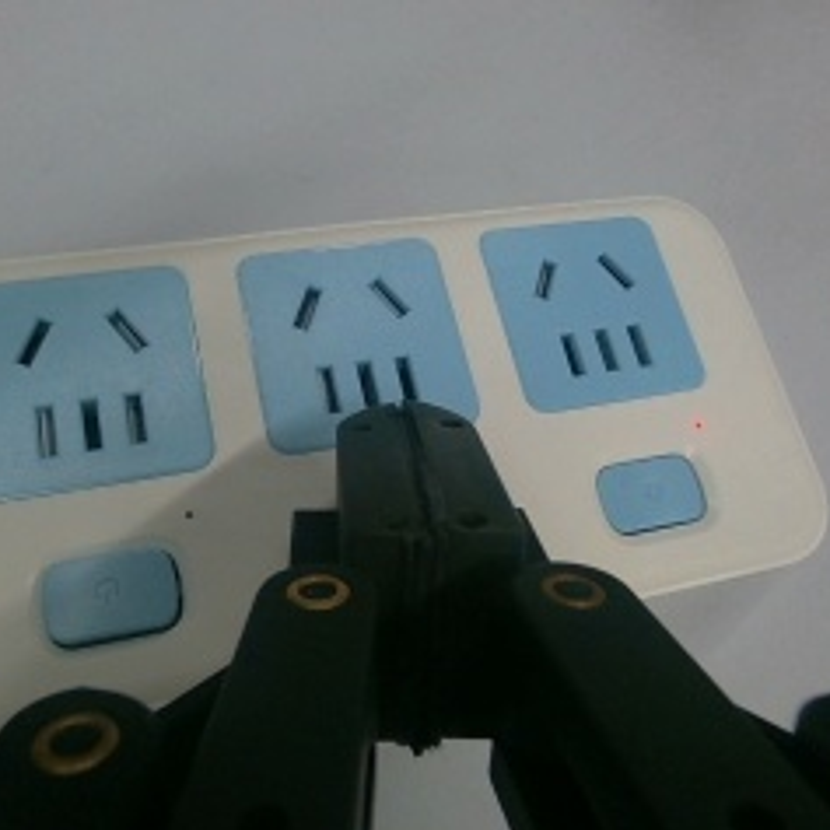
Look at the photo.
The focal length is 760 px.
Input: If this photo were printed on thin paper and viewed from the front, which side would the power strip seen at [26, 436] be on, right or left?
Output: Left.
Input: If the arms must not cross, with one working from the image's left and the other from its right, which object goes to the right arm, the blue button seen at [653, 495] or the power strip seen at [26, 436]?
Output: The blue button.
